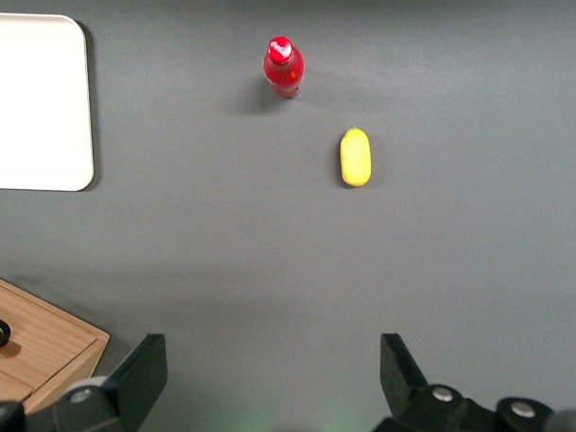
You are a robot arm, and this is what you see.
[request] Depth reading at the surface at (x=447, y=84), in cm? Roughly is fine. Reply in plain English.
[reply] 56 cm.
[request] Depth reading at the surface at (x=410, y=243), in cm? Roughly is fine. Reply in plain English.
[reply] 61 cm.
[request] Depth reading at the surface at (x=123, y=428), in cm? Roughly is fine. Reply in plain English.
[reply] 8 cm.
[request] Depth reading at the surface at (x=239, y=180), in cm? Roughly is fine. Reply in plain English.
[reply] 59 cm.
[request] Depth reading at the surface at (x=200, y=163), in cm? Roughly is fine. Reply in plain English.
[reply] 59 cm.
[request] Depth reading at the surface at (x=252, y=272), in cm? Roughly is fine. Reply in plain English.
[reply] 62 cm.
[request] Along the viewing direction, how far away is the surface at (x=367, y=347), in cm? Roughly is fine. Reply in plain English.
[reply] It's 64 cm away.
